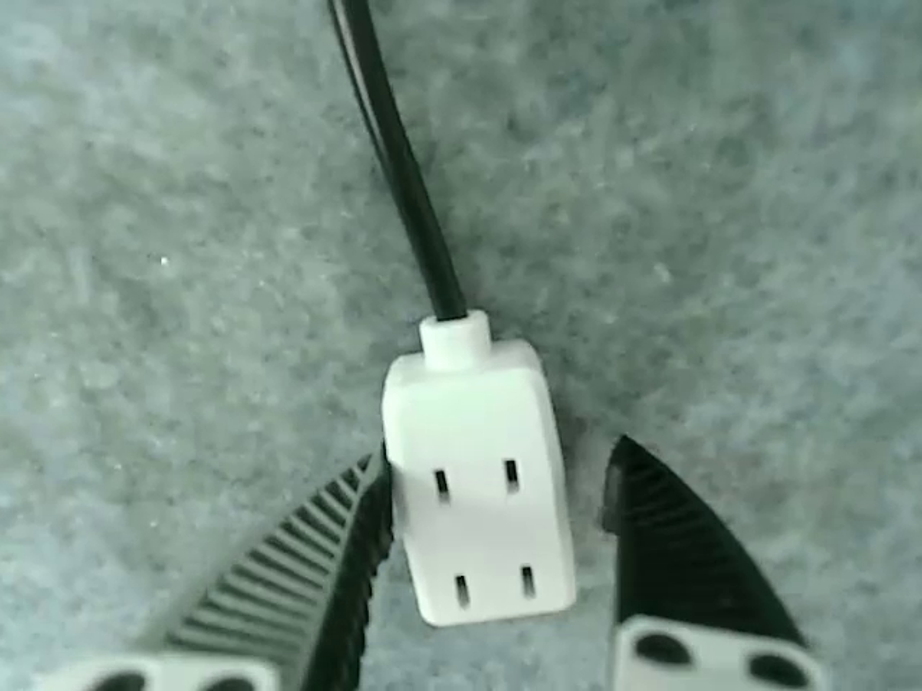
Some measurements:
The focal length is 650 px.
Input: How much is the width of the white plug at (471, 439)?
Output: ~2.9 cm
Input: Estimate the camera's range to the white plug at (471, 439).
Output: ~11.1 cm
